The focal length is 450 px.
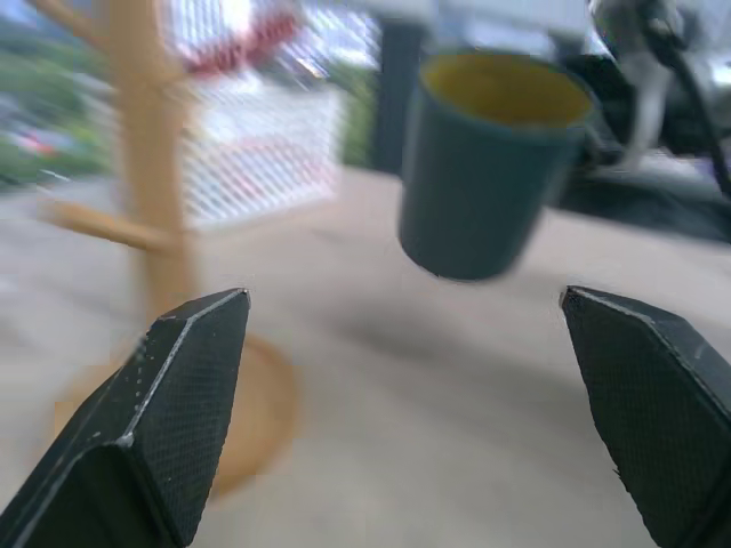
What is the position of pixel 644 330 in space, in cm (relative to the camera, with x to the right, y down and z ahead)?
(4.5, 0.9, 7.2)

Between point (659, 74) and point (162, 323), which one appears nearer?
point (162, 323)

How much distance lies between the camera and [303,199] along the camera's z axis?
596mm

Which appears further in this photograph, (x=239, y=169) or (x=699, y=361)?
(x=239, y=169)

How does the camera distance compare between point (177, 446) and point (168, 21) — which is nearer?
point (177, 446)

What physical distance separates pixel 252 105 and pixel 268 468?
0.379 meters

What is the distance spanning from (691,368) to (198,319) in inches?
2.96

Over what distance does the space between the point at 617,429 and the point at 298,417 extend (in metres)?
0.204

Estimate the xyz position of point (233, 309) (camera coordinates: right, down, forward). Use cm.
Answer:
(-2.7, 0.7, 9.3)

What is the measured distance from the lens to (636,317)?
74 millimetres

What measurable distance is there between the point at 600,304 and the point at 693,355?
2.2cm

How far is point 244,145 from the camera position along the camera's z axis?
48.5 centimetres

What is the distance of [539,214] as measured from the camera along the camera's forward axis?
230 mm

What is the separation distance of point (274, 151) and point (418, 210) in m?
0.333

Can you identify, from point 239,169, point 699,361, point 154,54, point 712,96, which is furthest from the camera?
point 239,169

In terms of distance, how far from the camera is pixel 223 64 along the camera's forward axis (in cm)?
16.6

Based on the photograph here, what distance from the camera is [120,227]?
0.520ft

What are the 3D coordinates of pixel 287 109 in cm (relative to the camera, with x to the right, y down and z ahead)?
(-9.0, -19.1, 51.0)

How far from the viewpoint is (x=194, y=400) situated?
0.234 feet

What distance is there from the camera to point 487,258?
240 millimetres

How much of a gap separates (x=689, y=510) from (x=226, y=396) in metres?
0.076

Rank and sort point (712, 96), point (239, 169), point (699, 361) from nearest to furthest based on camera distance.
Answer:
point (699, 361)
point (712, 96)
point (239, 169)

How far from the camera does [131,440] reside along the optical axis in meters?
0.056
